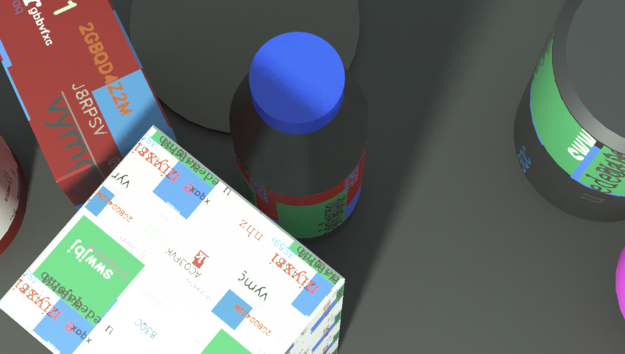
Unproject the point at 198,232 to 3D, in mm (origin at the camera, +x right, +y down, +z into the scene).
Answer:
(-32, 15, 395)

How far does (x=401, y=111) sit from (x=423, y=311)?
0.085m

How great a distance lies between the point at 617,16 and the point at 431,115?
12.4 centimetres

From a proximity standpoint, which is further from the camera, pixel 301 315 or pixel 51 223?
pixel 51 223

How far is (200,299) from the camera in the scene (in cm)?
39.1

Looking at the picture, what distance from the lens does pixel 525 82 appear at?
60.5 cm

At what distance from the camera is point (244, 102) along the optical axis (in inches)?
18.68

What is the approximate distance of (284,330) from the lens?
38.9 centimetres

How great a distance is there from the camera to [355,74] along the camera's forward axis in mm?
606

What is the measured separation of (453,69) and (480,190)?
54mm

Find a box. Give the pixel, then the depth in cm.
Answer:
(78, 87), 43.1 cm

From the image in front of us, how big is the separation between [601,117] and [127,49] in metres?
0.165

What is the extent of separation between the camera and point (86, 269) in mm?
393

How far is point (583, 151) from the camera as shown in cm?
50.8

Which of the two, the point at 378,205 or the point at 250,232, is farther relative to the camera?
the point at 378,205

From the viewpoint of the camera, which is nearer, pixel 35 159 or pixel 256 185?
pixel 256 185

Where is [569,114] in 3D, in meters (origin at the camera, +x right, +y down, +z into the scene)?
(0.089, -0.022, 0.493)

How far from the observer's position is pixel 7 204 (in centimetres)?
56.1
